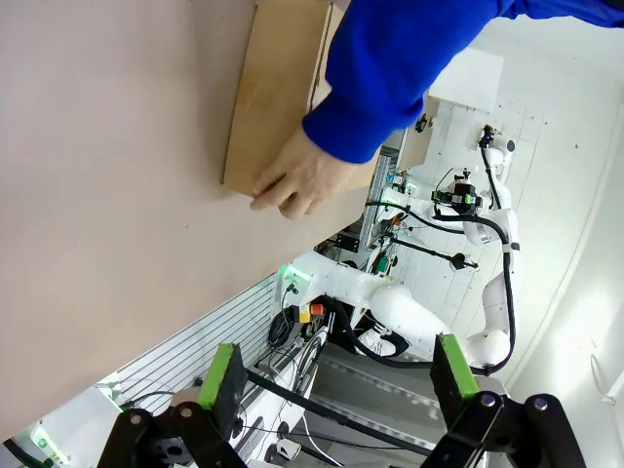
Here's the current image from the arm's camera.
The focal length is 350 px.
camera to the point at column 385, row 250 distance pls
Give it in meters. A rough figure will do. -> Approx. 2.4 meters.
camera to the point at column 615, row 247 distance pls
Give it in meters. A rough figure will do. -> Approx. 2.2 meters.
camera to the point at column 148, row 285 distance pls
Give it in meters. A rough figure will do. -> Approx. 0.4 meters.
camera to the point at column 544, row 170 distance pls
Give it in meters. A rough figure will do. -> Approx. 2.7 meters.
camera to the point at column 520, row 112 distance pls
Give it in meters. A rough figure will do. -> Approx. 2.7 meters.
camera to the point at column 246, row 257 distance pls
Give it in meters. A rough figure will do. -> Approx. 0.6 meters.
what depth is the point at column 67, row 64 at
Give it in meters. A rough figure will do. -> Approx. 0.2 meters.
